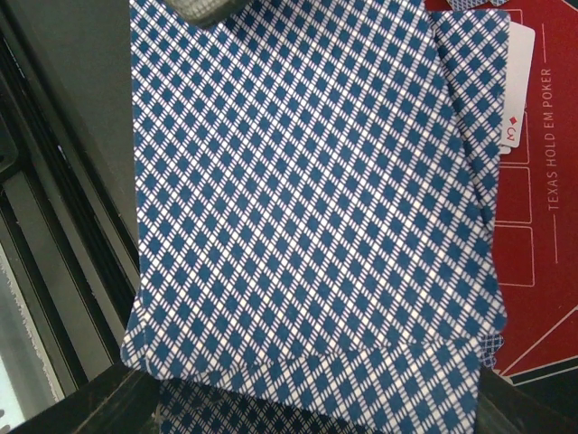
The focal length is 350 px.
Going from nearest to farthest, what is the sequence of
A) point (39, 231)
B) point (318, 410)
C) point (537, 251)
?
1. point (318, 410)
2. point (537, 251)
3. point (39, 231)

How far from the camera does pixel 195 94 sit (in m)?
0.070

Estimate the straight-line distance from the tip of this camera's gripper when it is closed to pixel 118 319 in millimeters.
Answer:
189

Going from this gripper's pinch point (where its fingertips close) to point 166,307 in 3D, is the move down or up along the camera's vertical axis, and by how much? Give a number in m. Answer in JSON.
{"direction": "up", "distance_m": 0.017}

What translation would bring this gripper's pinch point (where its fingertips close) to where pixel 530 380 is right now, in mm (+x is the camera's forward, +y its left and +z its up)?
(97, -133, -56)

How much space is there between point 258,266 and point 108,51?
299mm

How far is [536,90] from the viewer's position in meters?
0.223

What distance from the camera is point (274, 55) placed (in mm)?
69

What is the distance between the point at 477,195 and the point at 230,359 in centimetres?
5.5

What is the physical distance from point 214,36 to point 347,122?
3.2 cm

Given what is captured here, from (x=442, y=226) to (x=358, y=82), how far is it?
0.101ft

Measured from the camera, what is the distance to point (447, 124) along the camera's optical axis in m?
0.064

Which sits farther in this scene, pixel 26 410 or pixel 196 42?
pixel 26 410

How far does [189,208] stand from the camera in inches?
2.66

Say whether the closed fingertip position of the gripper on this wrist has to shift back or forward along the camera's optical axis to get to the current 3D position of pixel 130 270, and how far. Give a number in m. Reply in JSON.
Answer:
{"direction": "forward", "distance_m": 0.154}

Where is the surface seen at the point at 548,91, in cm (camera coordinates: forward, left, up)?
(22.2, -16.7, 8.0)

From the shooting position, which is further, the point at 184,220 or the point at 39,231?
the point at 39,231

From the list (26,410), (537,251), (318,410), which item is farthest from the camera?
(26,410)

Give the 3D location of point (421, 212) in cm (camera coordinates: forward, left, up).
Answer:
(6.3, -2.4, 0.1)

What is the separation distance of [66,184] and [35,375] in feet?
0.450

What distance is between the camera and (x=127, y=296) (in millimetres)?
248

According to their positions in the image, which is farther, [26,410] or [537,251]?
[26,410]

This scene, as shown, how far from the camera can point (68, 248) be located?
0.258m

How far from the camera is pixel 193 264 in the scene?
0.066 metres

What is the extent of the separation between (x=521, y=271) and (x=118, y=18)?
1.151 feet

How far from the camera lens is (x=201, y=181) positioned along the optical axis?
0.223 ft

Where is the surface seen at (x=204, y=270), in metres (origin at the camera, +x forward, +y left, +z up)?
(0.066, 0.015, -0.010)
